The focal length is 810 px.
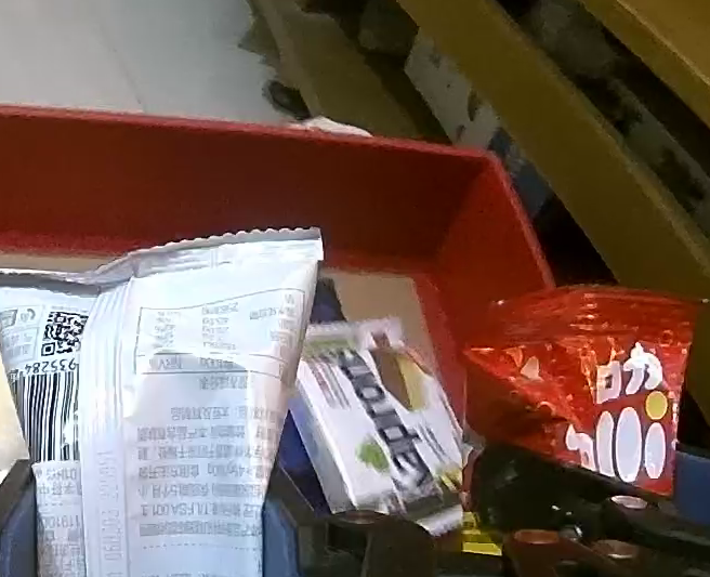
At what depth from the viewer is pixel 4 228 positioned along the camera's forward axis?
0.999 feet

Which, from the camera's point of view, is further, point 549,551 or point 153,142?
point 153,142

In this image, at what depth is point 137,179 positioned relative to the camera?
0.303 metres

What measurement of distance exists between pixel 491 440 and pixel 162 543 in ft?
0.279

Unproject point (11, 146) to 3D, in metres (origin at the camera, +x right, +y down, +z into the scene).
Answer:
(-0.124, -0.053, 0.276)

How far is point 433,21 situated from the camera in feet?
1.847

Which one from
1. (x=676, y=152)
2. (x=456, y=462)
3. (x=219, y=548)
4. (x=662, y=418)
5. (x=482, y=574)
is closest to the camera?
(x=482, y=574)

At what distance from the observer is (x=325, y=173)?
0.321 meters

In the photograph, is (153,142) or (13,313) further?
(153,142)

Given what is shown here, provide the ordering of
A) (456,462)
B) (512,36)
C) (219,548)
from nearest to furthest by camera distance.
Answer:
(219,548) → (456,462) → (512,36)

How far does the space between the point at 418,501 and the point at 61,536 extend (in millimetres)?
161

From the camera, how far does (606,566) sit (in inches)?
3.67

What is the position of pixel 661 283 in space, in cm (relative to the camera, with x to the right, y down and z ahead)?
(16.9, -0.3, 42.0)

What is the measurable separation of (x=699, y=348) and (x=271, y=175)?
0.244 metres

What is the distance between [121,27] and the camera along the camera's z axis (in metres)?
0.918

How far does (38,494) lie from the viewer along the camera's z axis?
124 mm

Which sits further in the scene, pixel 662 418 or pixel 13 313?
pixel 662 418

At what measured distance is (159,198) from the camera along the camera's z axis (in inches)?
12.29

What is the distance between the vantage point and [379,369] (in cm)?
29.3

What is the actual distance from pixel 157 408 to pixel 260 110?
0.776 m

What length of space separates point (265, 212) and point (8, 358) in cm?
19.9

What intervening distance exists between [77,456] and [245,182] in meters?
0.201

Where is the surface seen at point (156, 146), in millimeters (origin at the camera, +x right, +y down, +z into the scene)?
(-73, -53, 293)
